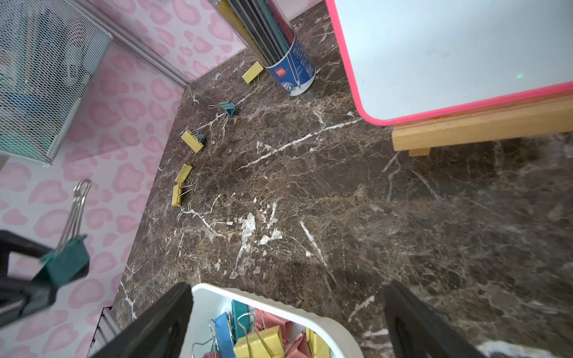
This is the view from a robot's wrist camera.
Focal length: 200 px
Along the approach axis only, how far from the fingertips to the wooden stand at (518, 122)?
3.1 inches
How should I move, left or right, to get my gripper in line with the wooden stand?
right
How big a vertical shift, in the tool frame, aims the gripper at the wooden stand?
2.3 inches up
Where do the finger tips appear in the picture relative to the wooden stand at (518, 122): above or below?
below
